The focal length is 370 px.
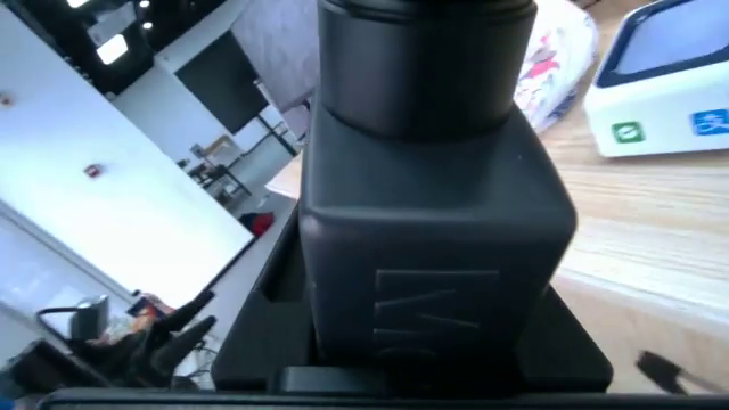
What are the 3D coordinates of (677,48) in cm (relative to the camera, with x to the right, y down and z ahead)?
(21.3, -10.7, 24.8)

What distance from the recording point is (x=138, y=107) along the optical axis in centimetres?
456.1

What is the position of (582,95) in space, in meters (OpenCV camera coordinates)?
(0.234, -0.119, 0.391)

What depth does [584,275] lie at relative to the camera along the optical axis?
250 mm

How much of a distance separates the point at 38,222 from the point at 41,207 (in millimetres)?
138

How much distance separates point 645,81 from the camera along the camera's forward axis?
9.73 inches

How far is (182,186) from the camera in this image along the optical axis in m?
3.71

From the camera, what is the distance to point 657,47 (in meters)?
0.26

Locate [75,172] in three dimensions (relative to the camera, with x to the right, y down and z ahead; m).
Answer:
(-2.694, -0.322, 3.465)

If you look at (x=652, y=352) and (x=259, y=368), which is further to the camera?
(x=652, y=352)

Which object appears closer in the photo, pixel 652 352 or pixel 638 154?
pixel 652 352

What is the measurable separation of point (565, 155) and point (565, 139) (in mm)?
25

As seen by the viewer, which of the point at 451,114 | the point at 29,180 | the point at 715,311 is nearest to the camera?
the point at 451,114

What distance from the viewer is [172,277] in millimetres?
3882

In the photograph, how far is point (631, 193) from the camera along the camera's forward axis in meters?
0.27

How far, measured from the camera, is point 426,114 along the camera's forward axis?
0.05 metres

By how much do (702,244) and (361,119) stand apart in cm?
25.5

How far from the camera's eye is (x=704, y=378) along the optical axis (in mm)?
220

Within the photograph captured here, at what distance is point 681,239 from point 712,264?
0.02 meters

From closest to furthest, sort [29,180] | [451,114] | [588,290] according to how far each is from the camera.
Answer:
[451,114] < [588,290] < [29,180]

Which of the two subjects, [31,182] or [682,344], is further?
[31,182]

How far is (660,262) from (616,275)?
2.4cm

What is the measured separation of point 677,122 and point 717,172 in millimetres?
40
